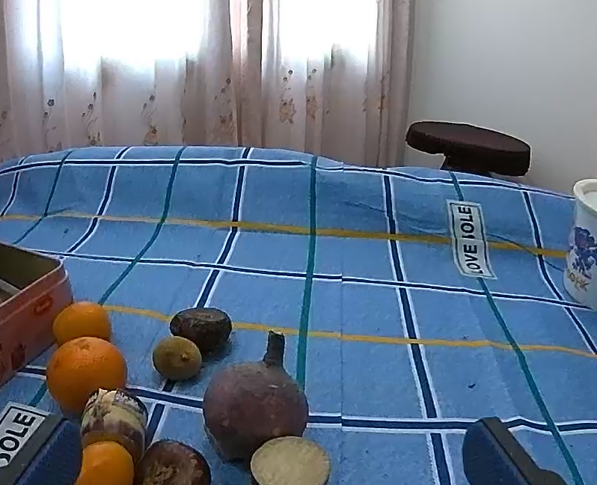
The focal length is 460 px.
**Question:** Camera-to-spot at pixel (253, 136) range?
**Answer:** 166.7 centimeters

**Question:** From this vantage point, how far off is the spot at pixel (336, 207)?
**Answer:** 46.0 centimeters

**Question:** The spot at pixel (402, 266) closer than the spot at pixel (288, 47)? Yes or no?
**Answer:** Yes

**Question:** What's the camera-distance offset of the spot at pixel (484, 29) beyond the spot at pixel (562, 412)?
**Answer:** 195.9 centimeters

